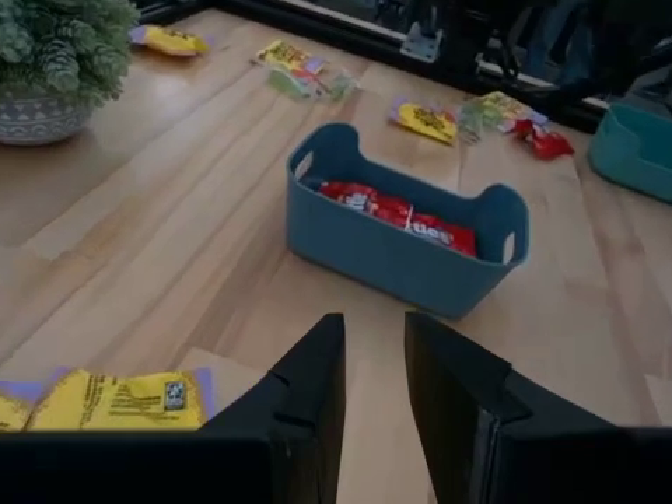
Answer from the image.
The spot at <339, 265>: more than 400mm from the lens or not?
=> no
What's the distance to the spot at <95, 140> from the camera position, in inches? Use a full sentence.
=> Measured from the camera, the spot at <95, 140> is 13.6in away.
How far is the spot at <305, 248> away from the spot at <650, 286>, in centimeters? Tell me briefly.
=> Straight-line distance, the spot at <305, 248> to the spot at <650, 286>: 30.1cm.
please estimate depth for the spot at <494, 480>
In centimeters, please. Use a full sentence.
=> In this image, the depth of the spot at <494, 480> is roughly 6.0cm.
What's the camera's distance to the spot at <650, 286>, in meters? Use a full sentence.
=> The spot at <650, 286> sits 0.384m from the camera.
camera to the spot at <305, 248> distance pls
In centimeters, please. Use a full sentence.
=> From where the picture was taken, the spot at <305, 248> is about 29.3cm away.
